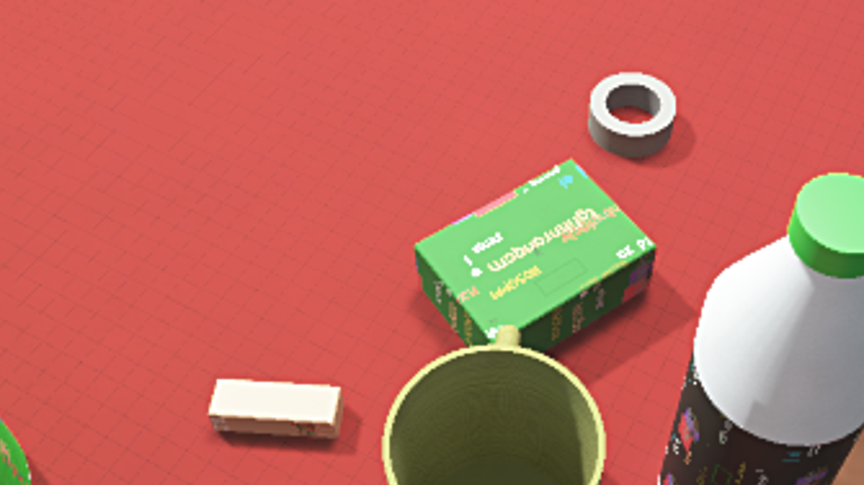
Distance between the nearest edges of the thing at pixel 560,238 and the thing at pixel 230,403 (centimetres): 7
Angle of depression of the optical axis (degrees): 53
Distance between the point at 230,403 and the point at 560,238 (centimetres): 18
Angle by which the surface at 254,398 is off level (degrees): 0
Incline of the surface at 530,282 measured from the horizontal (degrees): 0
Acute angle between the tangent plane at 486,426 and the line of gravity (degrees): 3
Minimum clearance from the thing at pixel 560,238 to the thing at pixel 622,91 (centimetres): 4
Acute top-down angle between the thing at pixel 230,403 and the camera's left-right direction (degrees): 7
